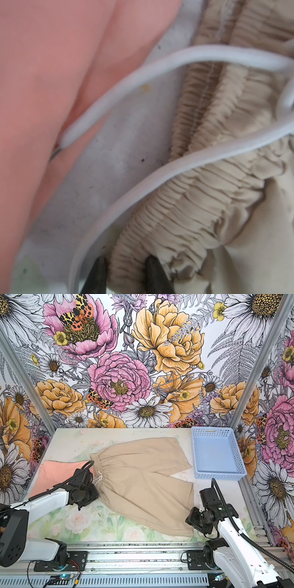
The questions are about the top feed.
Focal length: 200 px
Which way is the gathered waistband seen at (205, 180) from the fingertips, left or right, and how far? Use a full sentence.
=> To line the gripper up with the gathered waistband seen at (205, 180), it needs to move 3.3cm to the right.
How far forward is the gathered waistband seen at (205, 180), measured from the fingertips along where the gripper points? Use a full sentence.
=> Along the tool axis, the gathered waistband seen at (205, 180) sits beyond the tool tip by 0.7cm.
